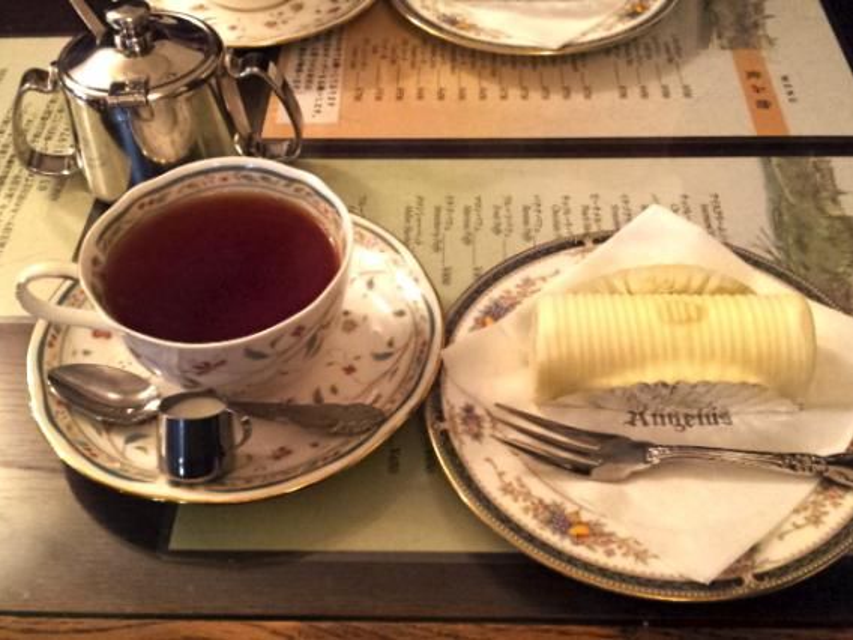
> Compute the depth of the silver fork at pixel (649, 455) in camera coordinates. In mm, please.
479 mm
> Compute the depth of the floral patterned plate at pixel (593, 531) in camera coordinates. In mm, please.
462 mm
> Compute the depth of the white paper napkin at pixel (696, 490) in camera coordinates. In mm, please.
475 mm
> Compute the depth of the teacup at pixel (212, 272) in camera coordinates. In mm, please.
510 mm
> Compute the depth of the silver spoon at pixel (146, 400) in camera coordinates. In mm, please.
501 mm
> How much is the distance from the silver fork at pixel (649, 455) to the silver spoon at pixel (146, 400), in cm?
18.5 cm
